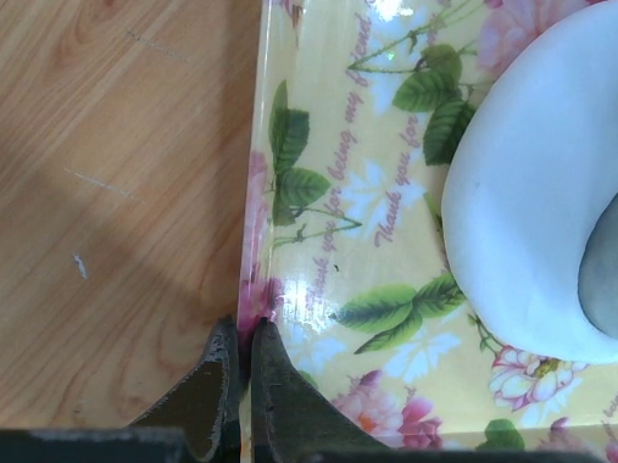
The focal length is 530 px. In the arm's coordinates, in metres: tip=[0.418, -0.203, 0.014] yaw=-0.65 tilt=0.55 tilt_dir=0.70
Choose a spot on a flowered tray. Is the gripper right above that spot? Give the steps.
Flowered tray: at (391, 45)
Where the gripper would land: (246, 329)
Offset right in the image ≈ 0.034 m
Offset up in the image ≈ 0.076 m
Image right, in the arm's axes = (cos(yaw), sin(yaw)) = (cos(-0.65), sin(-0.65)) = (0.796, -0.605)
Image up, in the arm's axes = (-sin(yaw), cos(yaw)) = (0.605, 0.796)
Move = offset right × image right + offset up × image up = 0.034 × (0.796, -0.605) + 0.076 × (0.605, 0.796) = (0.073, 0.040) m
Target = tip + move = (0.418, -0.203) + (0.073, 0.040) = (0.491, -0.163) m
Length of the move = √(0.073² + 0.040²) = 0.083 m
Lined up (within 0.02 m)? 0.083 ≥ 0.02, so no
